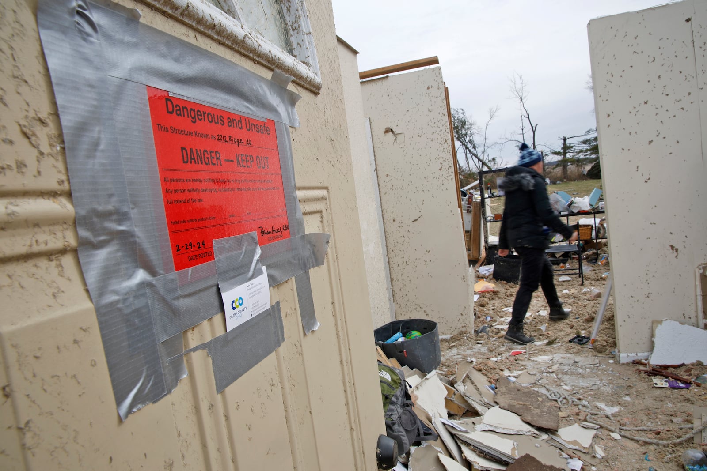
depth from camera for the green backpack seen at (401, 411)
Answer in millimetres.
2046 millimetres
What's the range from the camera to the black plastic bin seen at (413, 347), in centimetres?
270.6 centimetres
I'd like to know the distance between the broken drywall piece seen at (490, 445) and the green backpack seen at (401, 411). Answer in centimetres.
41.6 centimetres
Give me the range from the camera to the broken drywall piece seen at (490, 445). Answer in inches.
80.7 inches
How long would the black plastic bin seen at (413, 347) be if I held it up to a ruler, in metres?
0.420 metres
